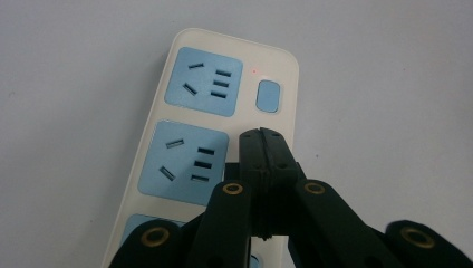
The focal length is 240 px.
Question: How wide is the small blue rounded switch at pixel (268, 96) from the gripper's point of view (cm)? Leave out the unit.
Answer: 1.2

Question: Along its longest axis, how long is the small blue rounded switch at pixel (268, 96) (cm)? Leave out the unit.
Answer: 1.7

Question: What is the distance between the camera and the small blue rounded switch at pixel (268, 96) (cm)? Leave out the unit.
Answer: 12.5

